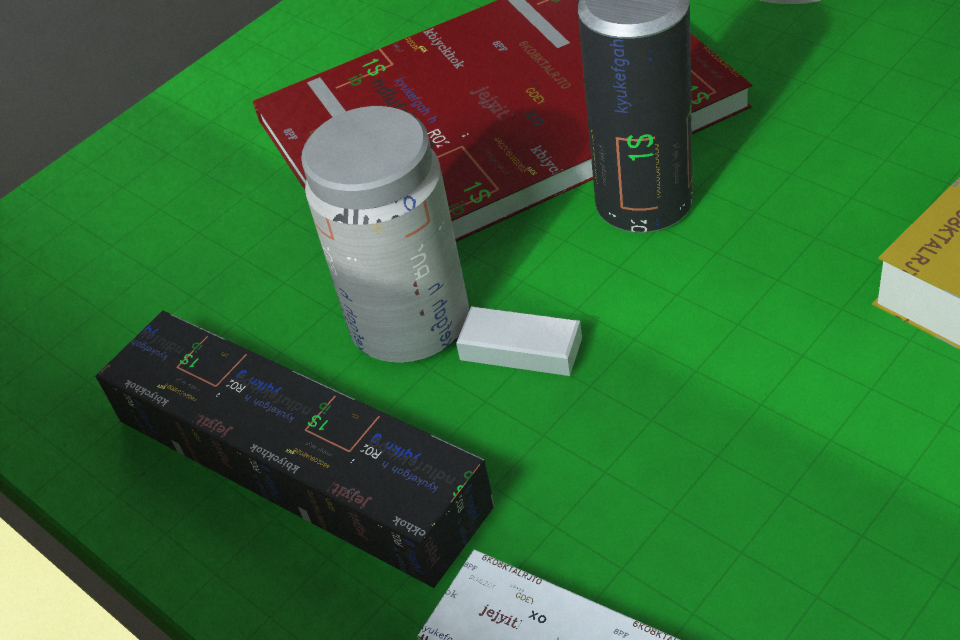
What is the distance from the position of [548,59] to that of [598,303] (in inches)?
7.57

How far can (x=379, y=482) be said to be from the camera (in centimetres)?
55.3

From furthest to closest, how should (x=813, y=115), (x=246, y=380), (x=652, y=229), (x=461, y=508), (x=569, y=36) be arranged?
1. (x=569, y=36)
2. (x=813, y=115)
3. (x=652, y=229)
4. (x=246, y=380)
5. (x=461, y=508)

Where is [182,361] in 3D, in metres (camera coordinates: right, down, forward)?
(-0.144, 0.020, 0.618)

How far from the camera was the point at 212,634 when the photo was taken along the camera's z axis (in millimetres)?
557

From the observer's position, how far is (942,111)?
0.723 metres

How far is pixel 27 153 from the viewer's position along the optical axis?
1.044m

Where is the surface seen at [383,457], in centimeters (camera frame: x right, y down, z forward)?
(-4.2, 6.0, 56.2)

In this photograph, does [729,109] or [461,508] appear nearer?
[461,508]

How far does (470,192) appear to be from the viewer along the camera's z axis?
0.705m

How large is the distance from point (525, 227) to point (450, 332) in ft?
0.310

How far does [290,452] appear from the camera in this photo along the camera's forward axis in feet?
1.874

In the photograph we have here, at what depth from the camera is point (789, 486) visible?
0.569m

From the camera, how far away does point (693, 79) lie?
2.445 ft

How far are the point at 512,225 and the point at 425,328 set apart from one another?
0.353 ft

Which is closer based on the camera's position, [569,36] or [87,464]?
[87,464]

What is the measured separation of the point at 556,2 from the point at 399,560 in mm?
411

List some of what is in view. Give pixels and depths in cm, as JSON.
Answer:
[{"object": "can", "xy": [638, 110], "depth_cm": 62.3}, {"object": "jar", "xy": [386, 232], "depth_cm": 57.6}]
